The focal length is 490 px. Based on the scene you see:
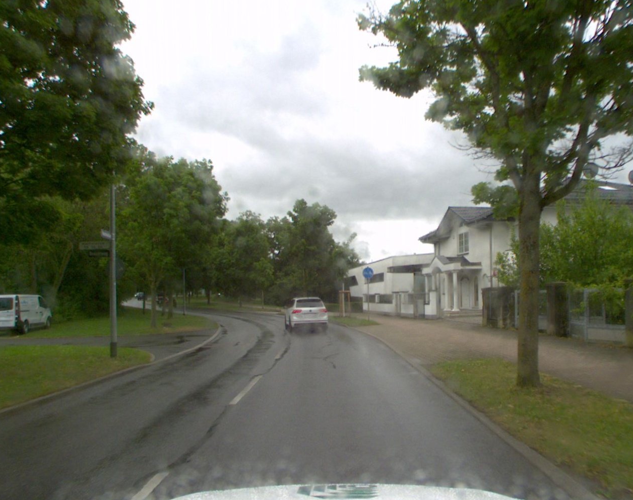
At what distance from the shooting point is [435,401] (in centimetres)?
693

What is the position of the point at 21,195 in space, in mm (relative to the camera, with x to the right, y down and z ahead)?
(-6468, -1130, 11128)

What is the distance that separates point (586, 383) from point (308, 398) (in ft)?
14.1

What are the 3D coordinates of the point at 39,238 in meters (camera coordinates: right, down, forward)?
(-6.03, -0.20, 10.94)

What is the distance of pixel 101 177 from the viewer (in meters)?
10.7

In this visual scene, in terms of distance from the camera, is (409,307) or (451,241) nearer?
(409,307)

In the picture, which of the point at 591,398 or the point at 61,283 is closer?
the point at 591,398

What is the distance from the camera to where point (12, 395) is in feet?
24.7

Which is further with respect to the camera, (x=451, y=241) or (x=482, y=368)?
(x=451, y=241)

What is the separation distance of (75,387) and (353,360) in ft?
19.8

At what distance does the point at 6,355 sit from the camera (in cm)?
1295

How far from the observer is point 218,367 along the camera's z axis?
11.1 m

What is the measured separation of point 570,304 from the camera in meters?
14.3

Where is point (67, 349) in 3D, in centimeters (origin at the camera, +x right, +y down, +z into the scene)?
(-740, 296, 1456)

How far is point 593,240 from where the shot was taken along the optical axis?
17.9 metres

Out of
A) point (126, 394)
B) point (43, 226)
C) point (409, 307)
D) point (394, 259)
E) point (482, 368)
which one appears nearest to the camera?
point (126, 394)

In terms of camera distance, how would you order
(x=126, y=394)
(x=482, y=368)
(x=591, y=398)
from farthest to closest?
1. (x=482, y=368)
2. (x=126, y=394)
3. (x=591, y=398)

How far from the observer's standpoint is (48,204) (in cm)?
1316

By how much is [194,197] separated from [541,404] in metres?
22.0

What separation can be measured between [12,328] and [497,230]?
90.7ft

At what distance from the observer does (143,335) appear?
22.3 meters

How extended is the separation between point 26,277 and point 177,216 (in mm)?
12553

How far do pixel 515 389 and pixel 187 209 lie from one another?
1961 cm
